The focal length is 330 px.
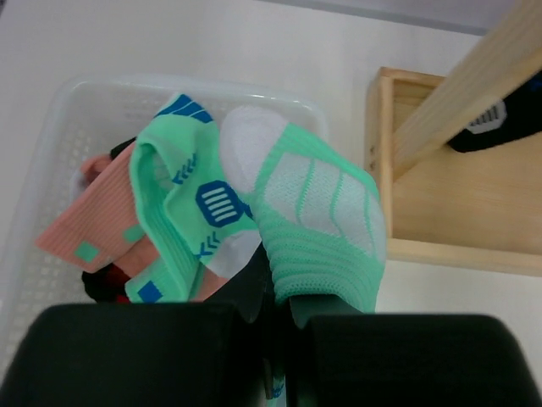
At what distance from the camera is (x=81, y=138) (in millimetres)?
327

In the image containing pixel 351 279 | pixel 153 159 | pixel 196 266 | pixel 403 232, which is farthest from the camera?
pixel 403 232

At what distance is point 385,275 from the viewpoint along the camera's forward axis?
1.293 ft

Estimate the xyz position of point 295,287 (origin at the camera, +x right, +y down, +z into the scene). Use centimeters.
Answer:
(0.5, 2.3, 9.1)

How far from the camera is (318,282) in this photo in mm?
92

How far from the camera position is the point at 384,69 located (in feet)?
1.368

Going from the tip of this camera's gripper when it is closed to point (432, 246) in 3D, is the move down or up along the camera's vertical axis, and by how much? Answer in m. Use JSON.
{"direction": "down", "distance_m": 0.027}

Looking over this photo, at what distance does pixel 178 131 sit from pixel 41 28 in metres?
0.339

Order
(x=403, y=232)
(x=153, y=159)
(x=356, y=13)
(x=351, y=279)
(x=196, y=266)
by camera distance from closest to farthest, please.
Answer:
1. (x=351, y=279)
2. (x=153, y=159)
3. (x=196, y=266)
4. (x=403, y=232)
5. (x=356, y=13)

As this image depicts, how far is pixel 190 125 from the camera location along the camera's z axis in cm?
29.1

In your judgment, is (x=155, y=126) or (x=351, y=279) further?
(x=155, y=126)

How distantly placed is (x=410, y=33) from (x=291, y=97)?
306 mm

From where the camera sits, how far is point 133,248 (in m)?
0.342

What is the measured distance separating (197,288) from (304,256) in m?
0.234

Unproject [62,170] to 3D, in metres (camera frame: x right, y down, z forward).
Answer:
(-0.198, -0.032, 0.305)

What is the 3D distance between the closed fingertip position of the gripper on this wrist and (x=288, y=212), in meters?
0.040

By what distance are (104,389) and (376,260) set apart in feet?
0.316

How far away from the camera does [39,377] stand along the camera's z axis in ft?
0.101

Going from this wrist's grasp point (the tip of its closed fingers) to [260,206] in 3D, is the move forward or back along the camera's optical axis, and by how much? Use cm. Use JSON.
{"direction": "back", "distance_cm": 3.3}

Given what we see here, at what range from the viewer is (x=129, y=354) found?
32mm

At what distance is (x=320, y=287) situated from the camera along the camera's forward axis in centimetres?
9.0

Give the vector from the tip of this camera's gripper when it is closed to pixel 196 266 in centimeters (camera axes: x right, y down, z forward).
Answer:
(-7.2, 3.7, 14.7)

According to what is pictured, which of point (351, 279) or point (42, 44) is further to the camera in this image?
point (42, 44)

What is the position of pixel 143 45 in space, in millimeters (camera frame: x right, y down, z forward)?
(-182, -219, 454)

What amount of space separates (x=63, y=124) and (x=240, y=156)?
0.264 meters

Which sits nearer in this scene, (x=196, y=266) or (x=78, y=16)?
(x=196, y=266)

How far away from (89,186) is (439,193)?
401 mm
